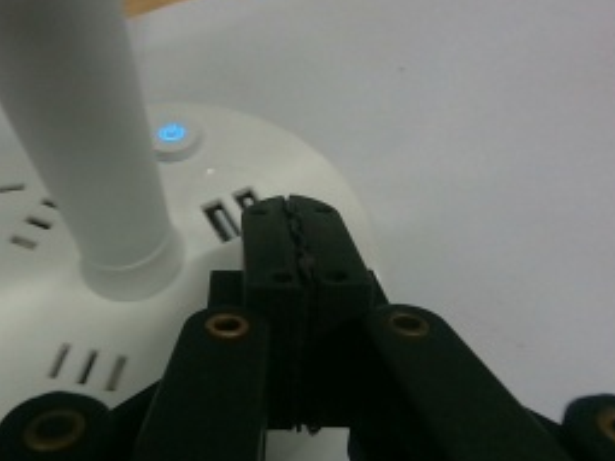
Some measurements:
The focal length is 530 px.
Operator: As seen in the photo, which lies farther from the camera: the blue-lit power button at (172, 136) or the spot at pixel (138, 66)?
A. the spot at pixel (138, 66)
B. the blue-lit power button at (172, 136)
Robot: A.
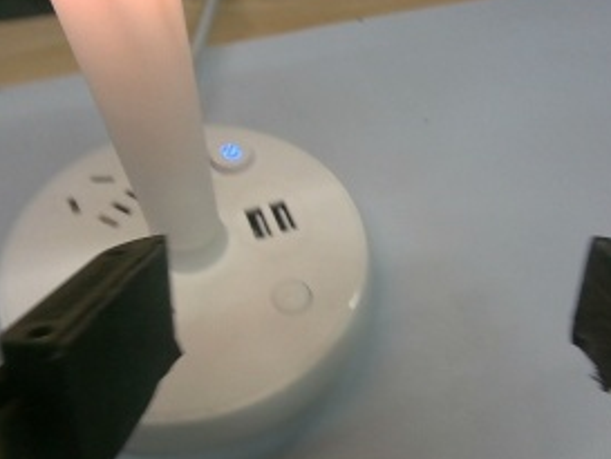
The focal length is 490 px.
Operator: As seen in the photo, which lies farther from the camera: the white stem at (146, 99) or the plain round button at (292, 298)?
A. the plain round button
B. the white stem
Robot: A.
